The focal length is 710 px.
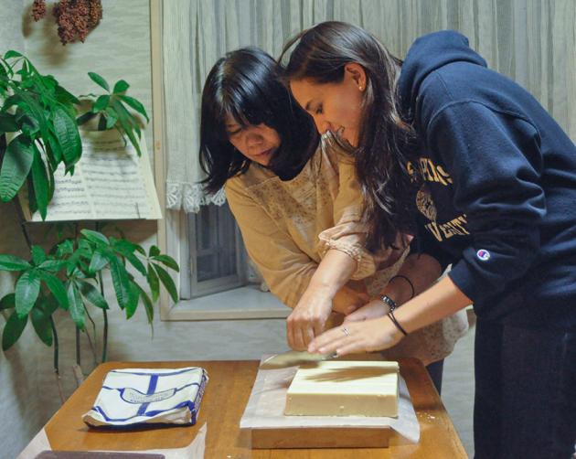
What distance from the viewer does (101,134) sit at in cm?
266

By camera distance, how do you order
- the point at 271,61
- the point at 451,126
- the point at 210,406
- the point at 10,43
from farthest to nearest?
the point at 10,43 → the point at 271,61 → the point at 210,406 → the point at 451,126

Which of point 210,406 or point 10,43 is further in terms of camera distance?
point 10,43

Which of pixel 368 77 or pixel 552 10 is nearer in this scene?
pixel 368 77

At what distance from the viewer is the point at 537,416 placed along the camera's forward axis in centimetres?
118

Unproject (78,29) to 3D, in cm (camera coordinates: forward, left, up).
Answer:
(263, 78, 74)

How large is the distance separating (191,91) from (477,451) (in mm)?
1764

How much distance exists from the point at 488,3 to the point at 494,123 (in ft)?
5.82

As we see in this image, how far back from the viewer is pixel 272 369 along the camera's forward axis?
4.56 ft

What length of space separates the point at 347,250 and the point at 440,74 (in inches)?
18.1

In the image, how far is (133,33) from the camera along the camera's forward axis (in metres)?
2.67

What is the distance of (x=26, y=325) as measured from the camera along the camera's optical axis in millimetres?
2611

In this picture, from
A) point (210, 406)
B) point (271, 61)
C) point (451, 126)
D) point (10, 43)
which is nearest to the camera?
point (451, 126)

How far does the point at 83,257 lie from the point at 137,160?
0.43 m

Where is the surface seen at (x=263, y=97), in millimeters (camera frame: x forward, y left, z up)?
(1501, 51, 281)

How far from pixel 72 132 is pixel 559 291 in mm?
1609

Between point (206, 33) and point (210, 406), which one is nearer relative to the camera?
point (210, 406)

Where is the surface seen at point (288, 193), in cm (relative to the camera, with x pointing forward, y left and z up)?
(167, 0, 9)

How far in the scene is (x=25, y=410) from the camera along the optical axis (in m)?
2.66

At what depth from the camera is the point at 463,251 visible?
1.29 metres

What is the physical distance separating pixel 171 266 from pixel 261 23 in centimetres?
98

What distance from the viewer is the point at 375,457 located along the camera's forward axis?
106 centimetres

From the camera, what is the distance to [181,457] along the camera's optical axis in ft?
3.57
